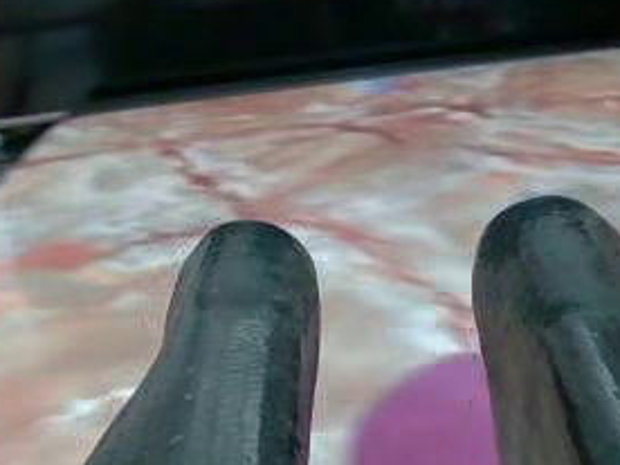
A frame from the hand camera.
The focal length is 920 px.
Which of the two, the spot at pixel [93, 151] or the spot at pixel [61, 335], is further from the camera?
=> The spot at pixel [93, 151].
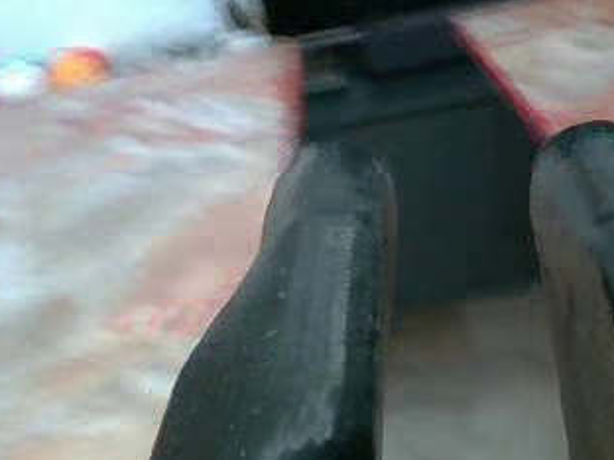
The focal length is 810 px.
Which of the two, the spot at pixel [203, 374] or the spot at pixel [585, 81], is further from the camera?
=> The spot at pixel [585, 81].
